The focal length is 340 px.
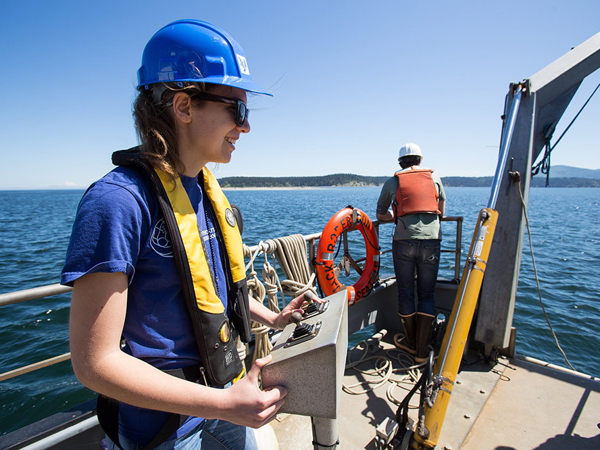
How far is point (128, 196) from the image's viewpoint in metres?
0.78

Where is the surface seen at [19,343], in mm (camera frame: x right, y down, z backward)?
(-4953, 2095, -6039)

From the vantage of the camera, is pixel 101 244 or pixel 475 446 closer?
pixel 101 244

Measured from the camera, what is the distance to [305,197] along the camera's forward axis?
2901 inches

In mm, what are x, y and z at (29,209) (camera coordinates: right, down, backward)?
(-31226, -1755, -39480)

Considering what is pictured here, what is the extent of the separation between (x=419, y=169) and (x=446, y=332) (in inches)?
78.3

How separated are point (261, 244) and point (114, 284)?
2133mm

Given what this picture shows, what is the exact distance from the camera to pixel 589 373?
4921mm

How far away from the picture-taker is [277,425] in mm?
2453

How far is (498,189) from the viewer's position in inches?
107

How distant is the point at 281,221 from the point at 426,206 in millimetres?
17762

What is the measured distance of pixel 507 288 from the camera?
2.99 meters

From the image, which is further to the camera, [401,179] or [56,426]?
[401,179]

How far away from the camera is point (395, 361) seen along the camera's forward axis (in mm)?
3484

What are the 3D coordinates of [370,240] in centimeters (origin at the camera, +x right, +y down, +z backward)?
(88, 20, -413)

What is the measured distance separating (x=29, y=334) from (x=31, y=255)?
851 cm

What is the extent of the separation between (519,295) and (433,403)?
25.1 feet

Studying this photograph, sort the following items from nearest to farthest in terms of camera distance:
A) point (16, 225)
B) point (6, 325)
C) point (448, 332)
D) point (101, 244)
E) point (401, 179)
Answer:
point (101, 244) < point (448, 332) < point (401, 179) < point (6, 325) < point (16, 225)

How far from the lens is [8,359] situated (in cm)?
555

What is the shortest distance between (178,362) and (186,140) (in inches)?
25.0

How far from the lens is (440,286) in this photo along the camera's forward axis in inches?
157

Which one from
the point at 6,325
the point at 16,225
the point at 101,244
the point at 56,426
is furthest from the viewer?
the point at 16,225

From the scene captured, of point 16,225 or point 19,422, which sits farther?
point 16,225
